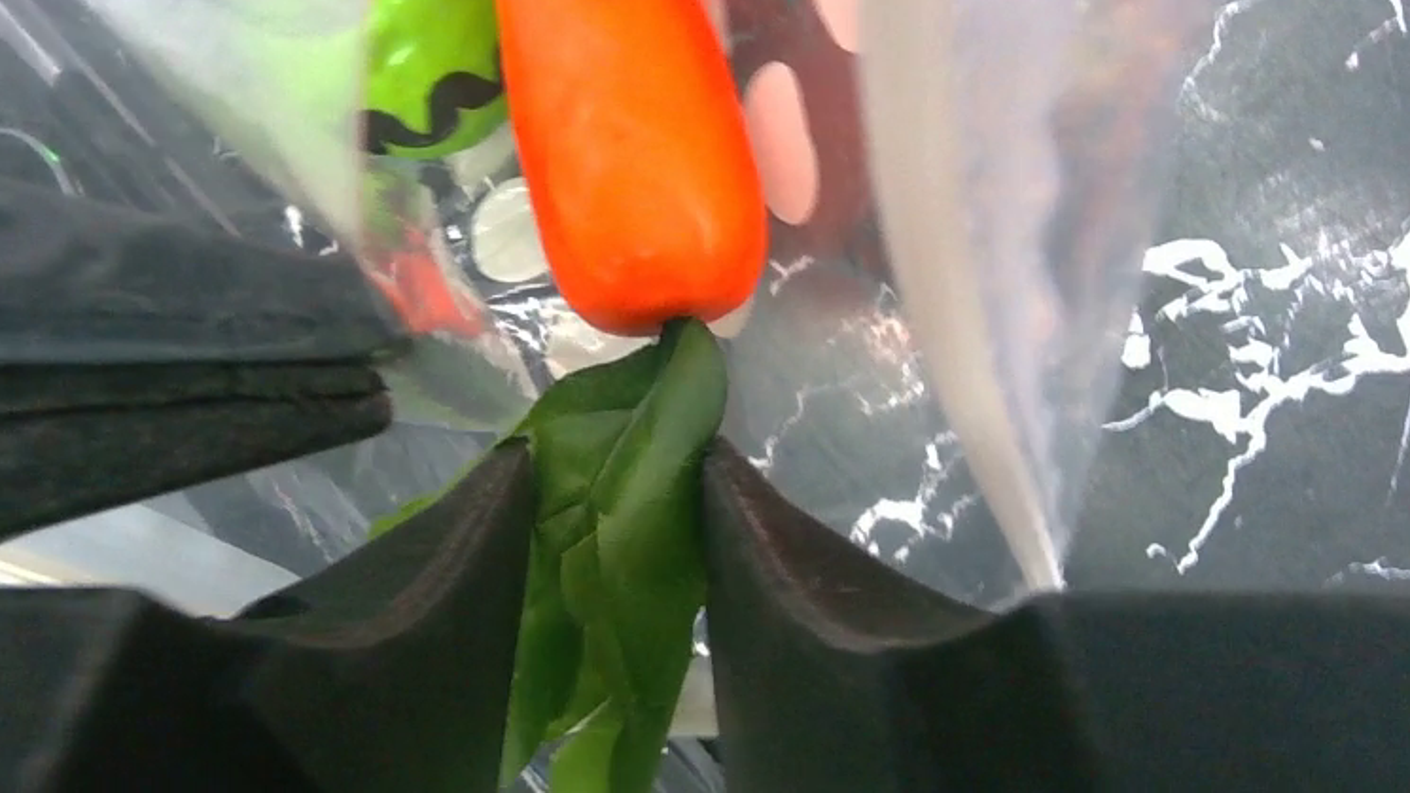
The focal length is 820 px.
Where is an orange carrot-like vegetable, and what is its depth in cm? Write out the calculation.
Pixel: (617, 78)
Opposite edges: (511, 123), (727, 67)
Apparent size = √((727 − 511)² + (123 − 67)²) = 223 px
Actual size ≈ 4.3 cm
Depth = focal length × actual size / apparent size = 820 × 4.3 / 223 = 15.8 cm
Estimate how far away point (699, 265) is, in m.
0.145
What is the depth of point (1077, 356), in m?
0.217
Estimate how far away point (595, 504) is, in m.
0.133
